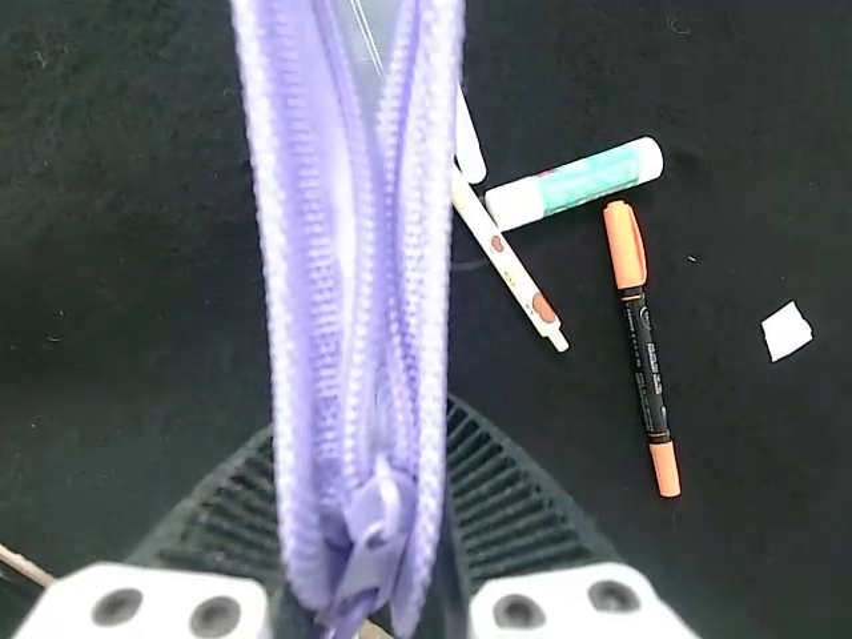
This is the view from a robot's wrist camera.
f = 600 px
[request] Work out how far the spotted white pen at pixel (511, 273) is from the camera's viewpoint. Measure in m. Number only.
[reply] 0.274
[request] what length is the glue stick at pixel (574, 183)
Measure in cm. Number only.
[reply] 8.2
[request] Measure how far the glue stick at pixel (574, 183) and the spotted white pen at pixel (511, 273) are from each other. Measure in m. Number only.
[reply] 0.048
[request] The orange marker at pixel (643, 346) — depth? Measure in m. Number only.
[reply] 0.281
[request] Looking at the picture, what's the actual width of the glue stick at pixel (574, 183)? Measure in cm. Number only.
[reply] 1.9
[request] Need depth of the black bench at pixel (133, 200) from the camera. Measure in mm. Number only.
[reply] 262
